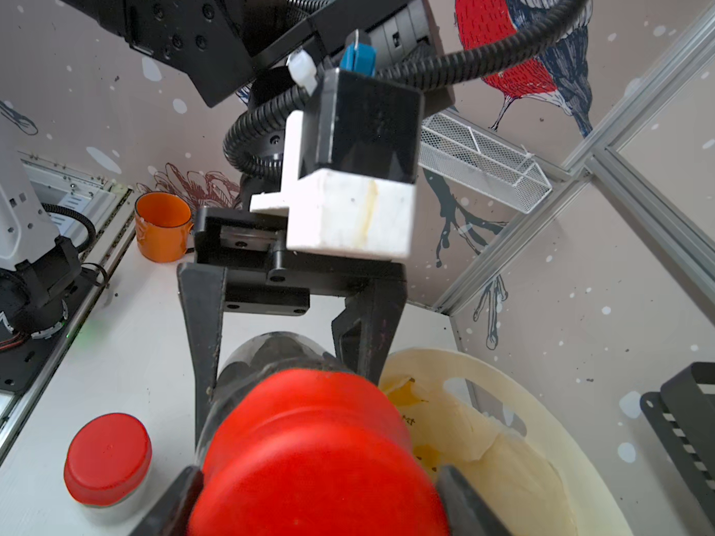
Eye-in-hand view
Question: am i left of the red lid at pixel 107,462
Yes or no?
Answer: no

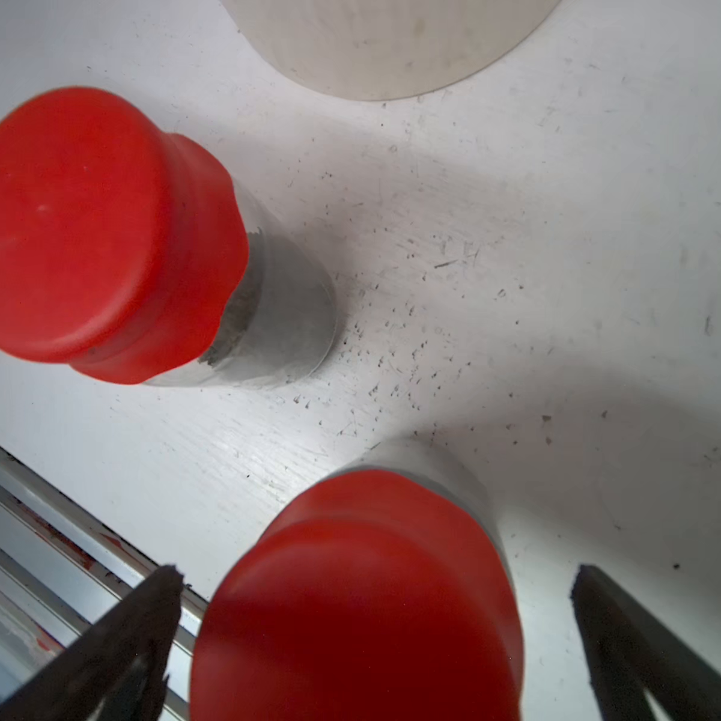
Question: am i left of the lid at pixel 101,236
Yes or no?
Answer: no

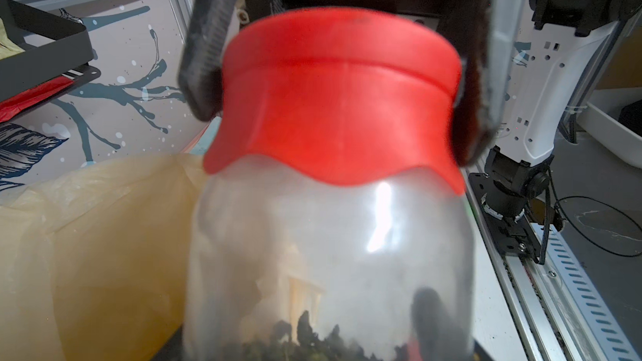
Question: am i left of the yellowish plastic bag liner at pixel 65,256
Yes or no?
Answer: no

